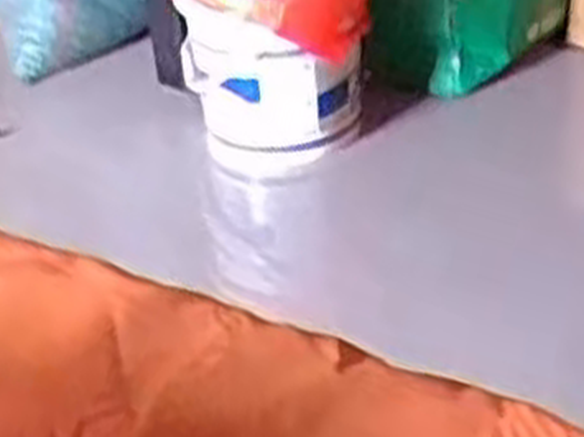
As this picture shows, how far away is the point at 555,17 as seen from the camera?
1.96 meters

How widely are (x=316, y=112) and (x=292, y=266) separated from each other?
278 millimetres

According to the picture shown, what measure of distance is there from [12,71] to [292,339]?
1499 mm

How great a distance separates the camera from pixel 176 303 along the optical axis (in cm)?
68.1

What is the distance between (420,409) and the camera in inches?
23.54

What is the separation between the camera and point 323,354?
63.3 cm

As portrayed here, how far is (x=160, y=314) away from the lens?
673 mm

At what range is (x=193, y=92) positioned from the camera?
1.79 meters

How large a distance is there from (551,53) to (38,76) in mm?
796

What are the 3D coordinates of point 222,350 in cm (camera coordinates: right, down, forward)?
(-3.4, 6.6, 64.5)

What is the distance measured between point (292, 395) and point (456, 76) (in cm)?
139.7

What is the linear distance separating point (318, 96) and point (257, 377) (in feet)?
3.74

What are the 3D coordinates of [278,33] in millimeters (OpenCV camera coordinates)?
(-17, -235, 1651)

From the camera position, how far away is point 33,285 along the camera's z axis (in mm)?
717

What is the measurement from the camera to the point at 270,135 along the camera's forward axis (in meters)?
1.76

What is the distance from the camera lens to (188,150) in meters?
1.86

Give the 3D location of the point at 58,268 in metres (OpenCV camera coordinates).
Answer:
(-0.131, 0.028, 0.730)

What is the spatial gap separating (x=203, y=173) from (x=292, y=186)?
137mm
